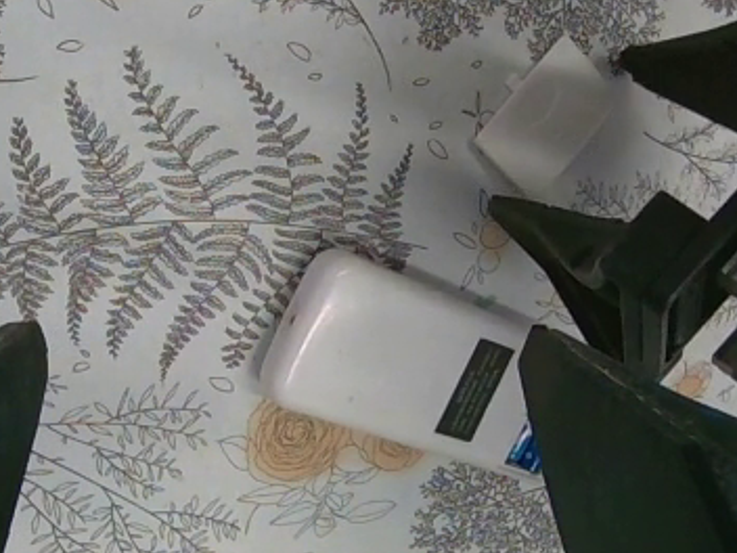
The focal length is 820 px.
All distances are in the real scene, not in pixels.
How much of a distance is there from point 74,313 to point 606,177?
19.7cm

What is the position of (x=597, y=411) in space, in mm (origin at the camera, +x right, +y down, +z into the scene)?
(32, 19, 120)

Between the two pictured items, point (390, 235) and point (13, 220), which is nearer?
point (13, 220)

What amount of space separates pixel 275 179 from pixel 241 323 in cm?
4.8

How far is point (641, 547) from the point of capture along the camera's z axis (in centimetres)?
10.6

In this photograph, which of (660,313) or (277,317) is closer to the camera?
(660,313)

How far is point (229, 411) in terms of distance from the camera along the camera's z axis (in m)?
0.27

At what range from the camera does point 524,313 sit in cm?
31.5

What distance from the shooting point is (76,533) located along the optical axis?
10.27 inches

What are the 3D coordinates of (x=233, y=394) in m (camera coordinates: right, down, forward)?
(-0.045, 0.039, 0.271)

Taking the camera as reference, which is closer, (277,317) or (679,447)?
(679,447)

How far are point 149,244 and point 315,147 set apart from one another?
6.0cm

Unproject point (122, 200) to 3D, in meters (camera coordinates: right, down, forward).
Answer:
(-0.072, -0.022, 0.235)

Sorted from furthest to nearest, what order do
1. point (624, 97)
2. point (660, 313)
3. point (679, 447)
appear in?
point (624, 97)
point (660, 313)
point (679, 447)

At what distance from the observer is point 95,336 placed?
244 mm

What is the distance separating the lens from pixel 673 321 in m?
0.19

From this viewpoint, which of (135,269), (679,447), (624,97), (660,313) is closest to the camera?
(679,447)

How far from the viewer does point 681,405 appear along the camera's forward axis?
0.11 meters

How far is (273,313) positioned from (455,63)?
3.97 inches

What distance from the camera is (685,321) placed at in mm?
194

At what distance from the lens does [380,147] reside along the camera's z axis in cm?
26.7

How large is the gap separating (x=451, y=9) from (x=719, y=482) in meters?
0.21

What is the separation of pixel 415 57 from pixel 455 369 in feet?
0.34
